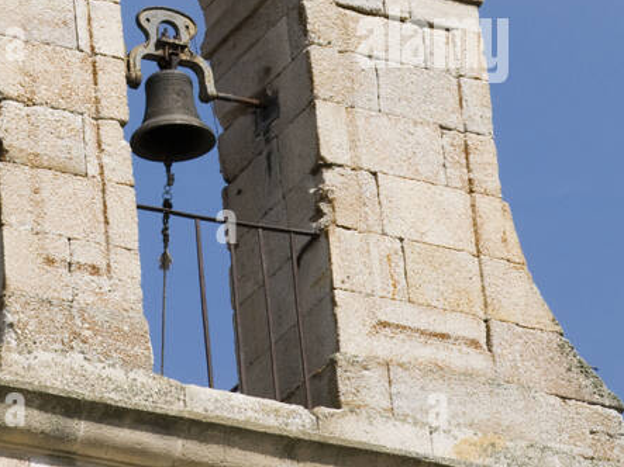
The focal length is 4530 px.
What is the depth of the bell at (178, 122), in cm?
1553.1
